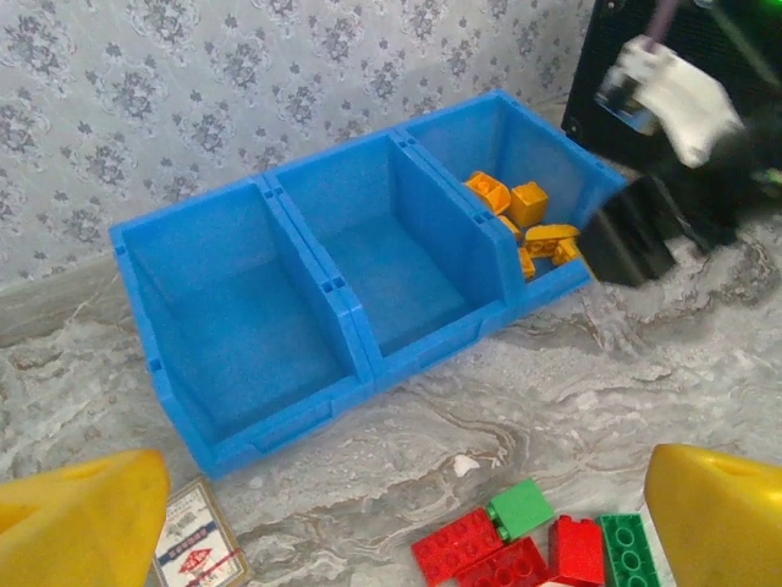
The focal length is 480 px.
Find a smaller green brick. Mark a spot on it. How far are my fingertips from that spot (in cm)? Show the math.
Where the fingertips would meet: at (403, 474), depth ≈ 9.3 cm
Smaller green brick: at (519, 508), depth ≈ 36.3 cm
Forward = object depth - fingertip depth = 36.3 - 9.3 = 27.0 cm
Right of the fingertips ≈ 9.2 cm
Down from the fingertips ≈ 12.7 cm
Distance = √(forward² + right² + down²) = √(27.0² + 9.2² + 12.7²) = 31.2 cm
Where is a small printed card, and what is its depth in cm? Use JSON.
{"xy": [197, 553], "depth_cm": 36.0}
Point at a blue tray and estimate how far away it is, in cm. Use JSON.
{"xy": [295, 305], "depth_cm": 52.0}
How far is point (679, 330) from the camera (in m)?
0.494
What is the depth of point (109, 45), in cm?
45.3
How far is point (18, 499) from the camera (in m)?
0.071
